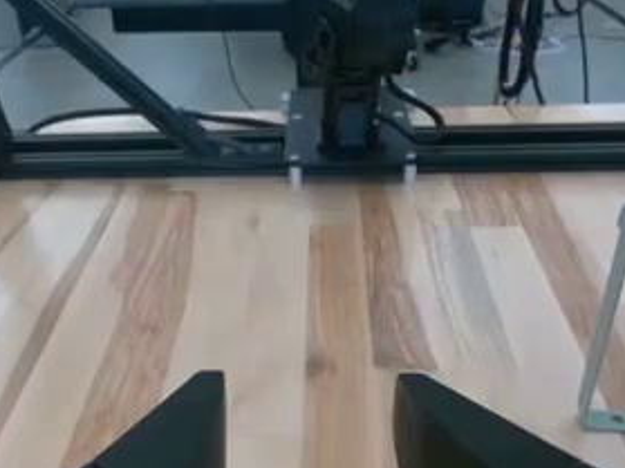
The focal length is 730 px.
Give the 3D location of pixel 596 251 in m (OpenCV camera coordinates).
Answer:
(0.216, 0.015, 0.582)

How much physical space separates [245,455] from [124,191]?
37.0cm

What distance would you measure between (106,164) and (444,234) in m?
0.34

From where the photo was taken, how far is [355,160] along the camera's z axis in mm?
699

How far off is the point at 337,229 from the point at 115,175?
246 millimetres

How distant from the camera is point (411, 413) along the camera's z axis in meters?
0.10

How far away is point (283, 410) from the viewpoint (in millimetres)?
424

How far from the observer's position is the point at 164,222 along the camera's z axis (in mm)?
634

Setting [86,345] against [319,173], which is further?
[319,173]

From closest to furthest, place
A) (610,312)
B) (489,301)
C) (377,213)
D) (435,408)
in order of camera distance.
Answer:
(435,408) → (610,312) → (489,301) → (377,213)

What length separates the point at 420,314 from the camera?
51.0cm

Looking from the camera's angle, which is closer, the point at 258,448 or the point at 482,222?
the point at 258,448

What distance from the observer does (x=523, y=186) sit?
0.68 meters

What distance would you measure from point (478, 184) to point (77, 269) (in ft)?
1.21

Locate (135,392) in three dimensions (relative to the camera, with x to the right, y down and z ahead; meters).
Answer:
(-0.110, 0.098, 0.437)

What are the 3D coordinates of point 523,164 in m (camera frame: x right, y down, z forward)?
(0.196, -0.064, 0.714)

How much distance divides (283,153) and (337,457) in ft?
1.27

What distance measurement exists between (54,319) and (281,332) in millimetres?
163

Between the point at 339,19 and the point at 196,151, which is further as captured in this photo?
the point at 196,151

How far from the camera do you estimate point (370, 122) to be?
27.66 inches

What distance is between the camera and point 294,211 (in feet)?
2.13

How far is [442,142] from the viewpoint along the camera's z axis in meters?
0.74

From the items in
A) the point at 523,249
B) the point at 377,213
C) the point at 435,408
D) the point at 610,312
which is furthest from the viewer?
the point at 377,213
